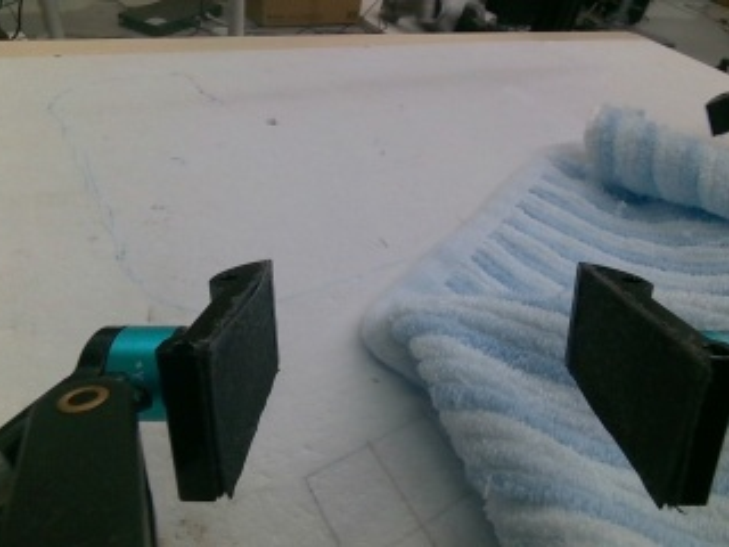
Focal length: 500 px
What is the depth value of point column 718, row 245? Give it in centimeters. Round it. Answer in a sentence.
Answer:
Relative to the camera, point column 718, row 245 sits at a depth of 22 centimeters.
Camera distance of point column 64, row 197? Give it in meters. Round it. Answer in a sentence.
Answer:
From the lens, point column 64, row 197 is about 0.19 meters away.
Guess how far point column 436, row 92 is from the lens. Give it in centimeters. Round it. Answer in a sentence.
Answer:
Point column 436, row 92 appears at a camera distance of 32 centimeters.
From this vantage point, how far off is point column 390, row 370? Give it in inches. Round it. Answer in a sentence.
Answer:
The depth of point column 390, row 370 is 6 inches.
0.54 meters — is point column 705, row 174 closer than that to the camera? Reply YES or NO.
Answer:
YES
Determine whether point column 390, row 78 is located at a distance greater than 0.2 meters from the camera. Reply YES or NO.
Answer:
YES
